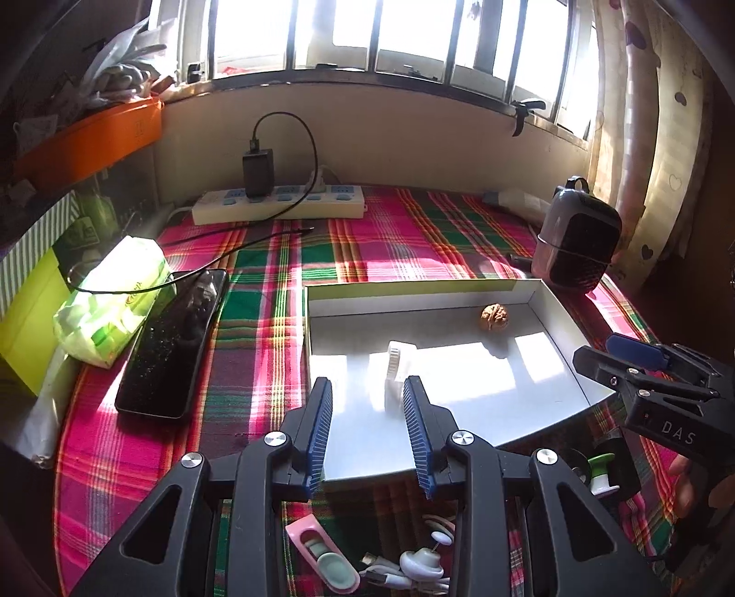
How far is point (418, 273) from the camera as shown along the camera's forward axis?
11.95 inches

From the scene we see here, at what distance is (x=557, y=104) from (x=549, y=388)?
622mm

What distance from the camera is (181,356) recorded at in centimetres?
18.4

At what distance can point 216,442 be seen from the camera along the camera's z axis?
0.153 m

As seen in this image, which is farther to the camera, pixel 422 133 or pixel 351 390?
pixel 422 133

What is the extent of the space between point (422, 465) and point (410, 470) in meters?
0.060

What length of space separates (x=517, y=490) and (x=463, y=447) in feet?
0.074

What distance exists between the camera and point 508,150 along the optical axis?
0.462 meters

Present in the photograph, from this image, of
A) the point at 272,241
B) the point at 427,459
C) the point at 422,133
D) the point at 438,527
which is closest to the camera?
the point at 427,459

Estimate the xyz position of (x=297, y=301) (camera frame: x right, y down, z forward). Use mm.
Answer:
(-63, -9, 251)

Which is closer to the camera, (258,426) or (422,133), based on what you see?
(258,426)

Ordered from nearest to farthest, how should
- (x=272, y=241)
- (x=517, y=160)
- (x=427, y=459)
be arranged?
(x=427, y=459), (x=272, y=241), (x=517, y=160)

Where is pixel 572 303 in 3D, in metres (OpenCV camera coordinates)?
(0.267, -0.012, 0.300)

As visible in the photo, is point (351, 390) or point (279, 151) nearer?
point (351, 390)

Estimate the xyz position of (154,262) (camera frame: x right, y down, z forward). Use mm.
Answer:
(-213, -50, 222)

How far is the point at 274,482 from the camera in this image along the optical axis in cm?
6.4

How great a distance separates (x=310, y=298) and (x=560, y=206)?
0.288 meters

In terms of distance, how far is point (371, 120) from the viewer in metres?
0.409

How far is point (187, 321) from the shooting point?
209 mm

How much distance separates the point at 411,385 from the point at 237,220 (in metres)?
0.356

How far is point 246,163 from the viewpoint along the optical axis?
323 millimetres

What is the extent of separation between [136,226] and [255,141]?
237 mm

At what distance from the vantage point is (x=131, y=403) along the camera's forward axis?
0.147 metres
